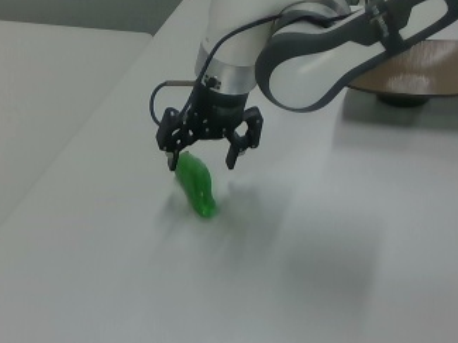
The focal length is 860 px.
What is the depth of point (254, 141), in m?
1.257
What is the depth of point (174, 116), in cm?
119.4
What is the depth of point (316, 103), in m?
1.013
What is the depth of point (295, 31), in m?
1.001
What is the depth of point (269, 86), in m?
1.012
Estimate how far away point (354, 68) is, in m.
0.977
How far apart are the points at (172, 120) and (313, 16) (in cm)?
25.8
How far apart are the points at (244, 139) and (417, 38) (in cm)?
36.1
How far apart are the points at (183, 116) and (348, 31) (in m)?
0.307
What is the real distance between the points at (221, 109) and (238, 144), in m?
0.105
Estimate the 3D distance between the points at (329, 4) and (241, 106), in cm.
18.9
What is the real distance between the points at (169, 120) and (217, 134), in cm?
8.1
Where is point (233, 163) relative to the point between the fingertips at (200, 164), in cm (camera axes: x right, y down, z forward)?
4.8, -0.2, -0.5
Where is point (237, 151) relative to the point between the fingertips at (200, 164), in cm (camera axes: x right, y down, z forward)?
5.3, -1.7, -2.1
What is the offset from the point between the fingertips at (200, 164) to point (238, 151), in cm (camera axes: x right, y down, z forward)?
5.5, -1.7, -2.1
